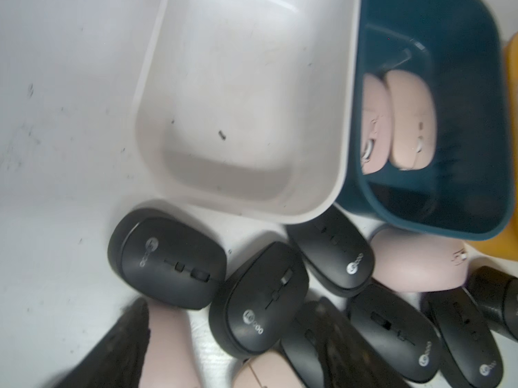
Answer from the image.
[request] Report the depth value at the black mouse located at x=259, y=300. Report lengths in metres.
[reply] 0.187 m.
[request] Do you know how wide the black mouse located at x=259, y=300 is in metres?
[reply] 0.061 m.
